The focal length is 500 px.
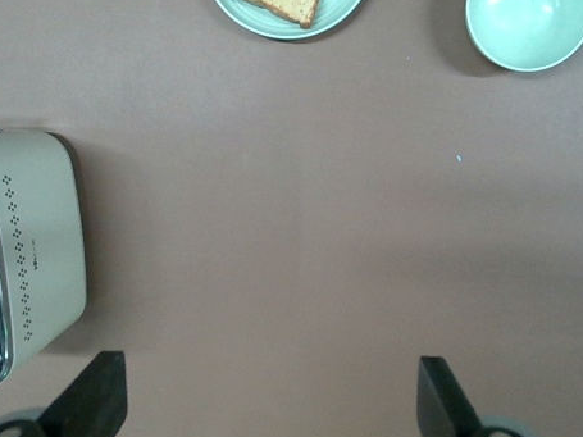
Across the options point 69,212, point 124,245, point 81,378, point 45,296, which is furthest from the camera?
point 124,245

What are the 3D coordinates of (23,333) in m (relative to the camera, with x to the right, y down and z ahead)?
(-0.270, 0.116, 0.509)

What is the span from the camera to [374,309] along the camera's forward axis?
630mm

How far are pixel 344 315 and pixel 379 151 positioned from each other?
211mm

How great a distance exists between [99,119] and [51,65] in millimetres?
85

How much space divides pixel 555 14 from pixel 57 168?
0.589 metres

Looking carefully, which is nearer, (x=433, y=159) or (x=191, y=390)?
(x=433, y=159)

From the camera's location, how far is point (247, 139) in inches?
23.55

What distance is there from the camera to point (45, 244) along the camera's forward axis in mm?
538

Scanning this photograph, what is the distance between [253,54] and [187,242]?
0.244 m

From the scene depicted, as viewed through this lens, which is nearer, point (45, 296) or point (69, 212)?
point (45, 296)

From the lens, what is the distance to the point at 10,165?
493mm

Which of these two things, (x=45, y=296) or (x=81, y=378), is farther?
(x=45, y=296)

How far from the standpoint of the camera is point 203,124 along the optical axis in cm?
59.8

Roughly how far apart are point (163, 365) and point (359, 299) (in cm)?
27.1

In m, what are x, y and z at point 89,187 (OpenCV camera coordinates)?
(-0.252, -0.038, 0.621)

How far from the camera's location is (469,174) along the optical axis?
0.590 m

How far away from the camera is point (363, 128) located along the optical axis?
58.8 centimetres

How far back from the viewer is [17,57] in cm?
59.5

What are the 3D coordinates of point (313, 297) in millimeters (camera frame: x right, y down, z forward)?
(28, 100, 632)

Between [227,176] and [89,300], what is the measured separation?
24.5cm

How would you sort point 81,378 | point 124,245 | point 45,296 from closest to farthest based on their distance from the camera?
point 81,378 → point 45,296 → point 124,245

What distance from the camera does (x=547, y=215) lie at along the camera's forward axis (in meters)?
0.594
